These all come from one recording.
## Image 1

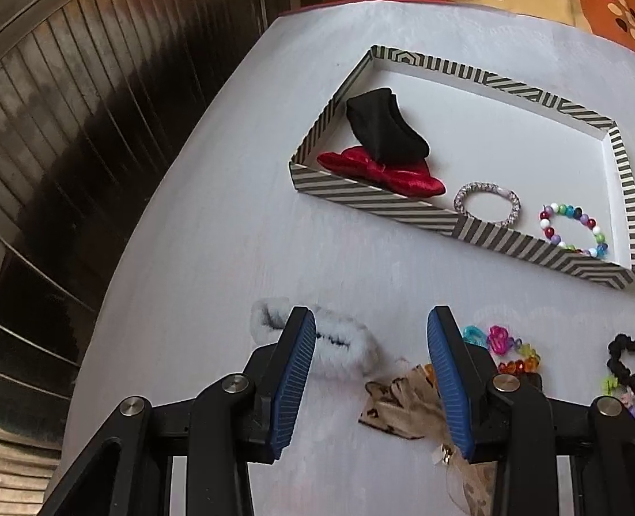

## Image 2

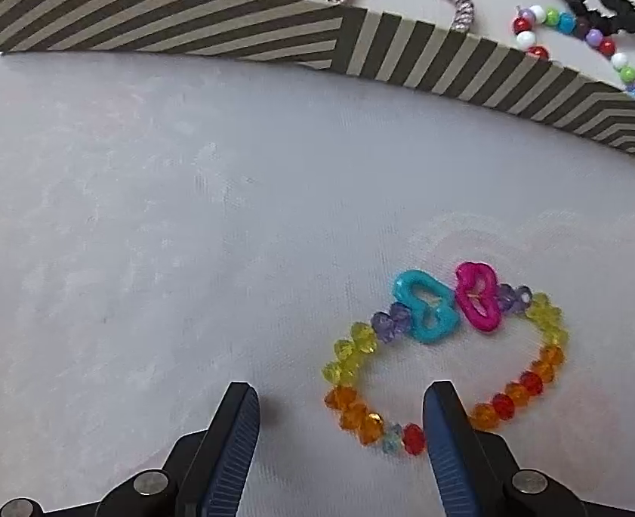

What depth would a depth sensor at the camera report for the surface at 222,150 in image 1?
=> ~13.8 inches
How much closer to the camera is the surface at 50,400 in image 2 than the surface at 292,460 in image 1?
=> 3.7 inches
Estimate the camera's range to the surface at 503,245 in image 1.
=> ~10.2 inches
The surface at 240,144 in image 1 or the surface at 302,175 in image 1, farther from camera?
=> the surface at 240,144 in image 1
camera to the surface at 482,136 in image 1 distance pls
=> ~13.2 inches
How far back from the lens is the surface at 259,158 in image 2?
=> ~5.9 inches
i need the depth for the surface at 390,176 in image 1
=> ~11.0 inches
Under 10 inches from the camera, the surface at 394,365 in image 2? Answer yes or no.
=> yes
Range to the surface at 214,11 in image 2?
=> ~5.2 inches
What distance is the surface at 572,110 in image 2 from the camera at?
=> ~6.1 inches
